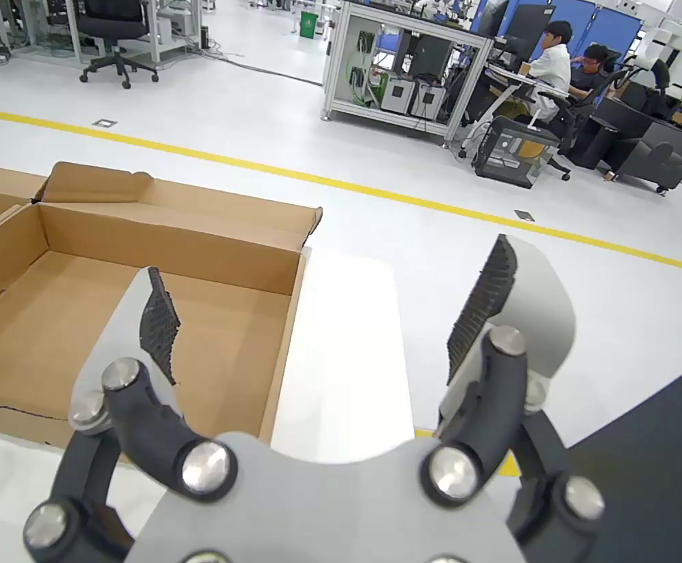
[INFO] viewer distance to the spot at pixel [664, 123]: 3015 millimetres
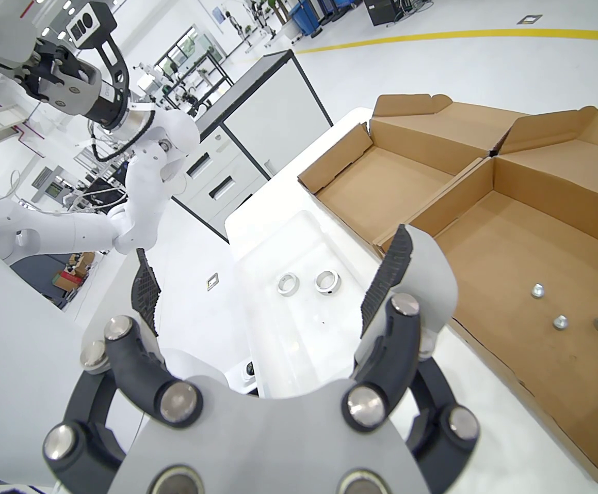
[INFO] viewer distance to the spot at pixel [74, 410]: 59 millimetres
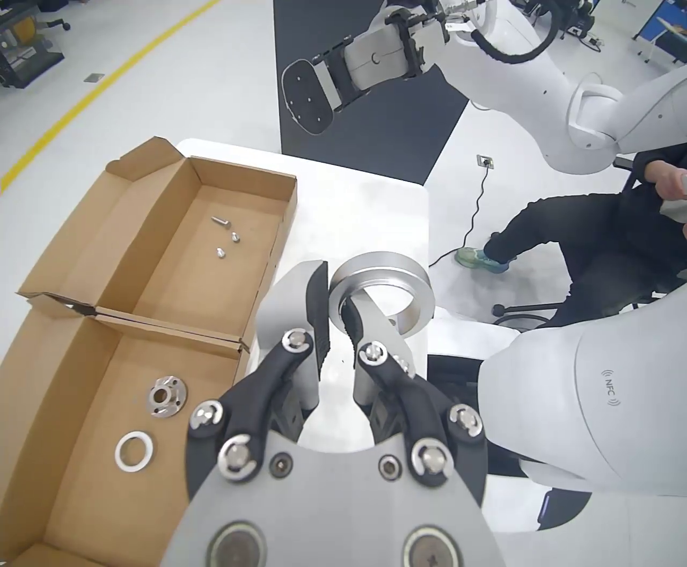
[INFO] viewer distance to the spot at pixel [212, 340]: 339 millimetres
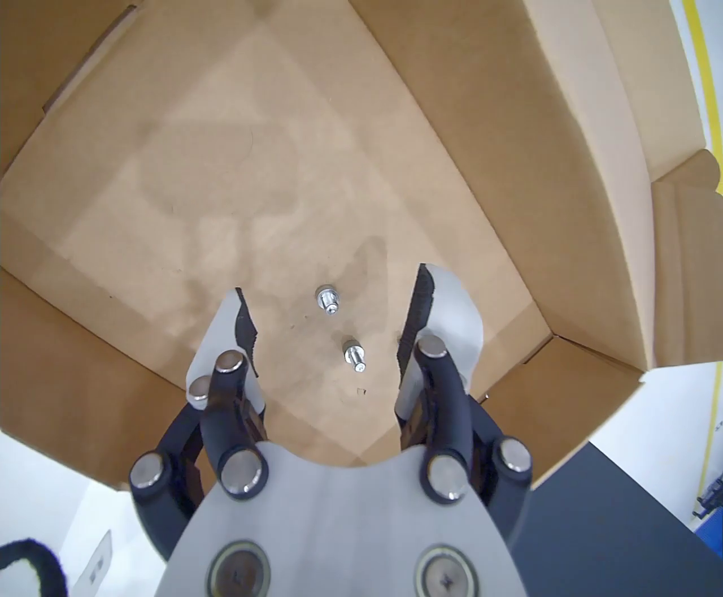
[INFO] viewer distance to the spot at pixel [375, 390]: 191 millimetres
